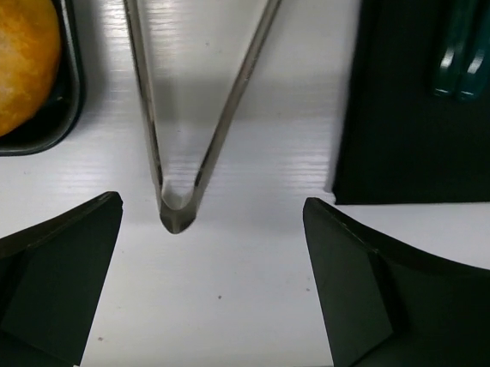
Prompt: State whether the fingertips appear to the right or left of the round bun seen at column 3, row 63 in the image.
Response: Right.

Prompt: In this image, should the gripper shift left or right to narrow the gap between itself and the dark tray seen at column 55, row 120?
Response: Left.

